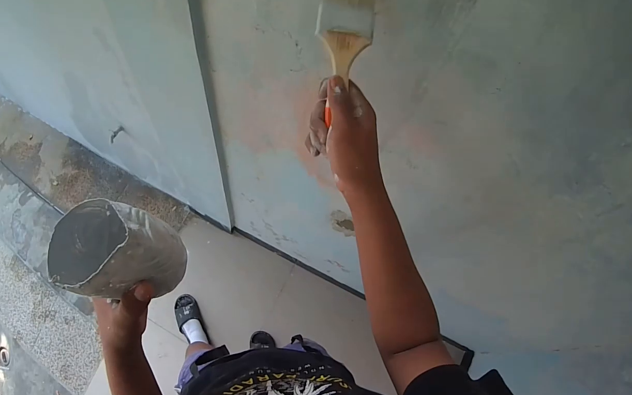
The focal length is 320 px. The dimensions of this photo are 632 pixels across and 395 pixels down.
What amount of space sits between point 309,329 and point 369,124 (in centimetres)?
128.1

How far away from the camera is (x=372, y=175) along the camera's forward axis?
33.5 centimetres

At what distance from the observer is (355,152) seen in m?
0.322

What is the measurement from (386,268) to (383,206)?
75 millimetres

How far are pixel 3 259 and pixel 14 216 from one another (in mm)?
277

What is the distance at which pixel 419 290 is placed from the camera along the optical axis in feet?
1.224

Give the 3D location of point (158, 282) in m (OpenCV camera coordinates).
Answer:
(-0.136, 0.074, 0.247)

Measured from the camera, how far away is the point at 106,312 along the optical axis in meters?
0.247

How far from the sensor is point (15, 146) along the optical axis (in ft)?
4.788

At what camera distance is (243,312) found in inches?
52.98

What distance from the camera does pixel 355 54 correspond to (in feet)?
1.069

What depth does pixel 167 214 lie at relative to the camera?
4.913 feet

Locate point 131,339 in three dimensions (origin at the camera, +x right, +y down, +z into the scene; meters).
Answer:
(-0.180, 0.143, 0.257)

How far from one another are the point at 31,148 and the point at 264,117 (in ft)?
6.342

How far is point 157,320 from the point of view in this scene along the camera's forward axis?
125.9 cm

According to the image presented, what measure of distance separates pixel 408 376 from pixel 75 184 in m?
1.917

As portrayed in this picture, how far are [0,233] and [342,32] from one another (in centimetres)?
213.2

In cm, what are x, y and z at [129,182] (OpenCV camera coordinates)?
(-101.5, -9.0, 153.7)
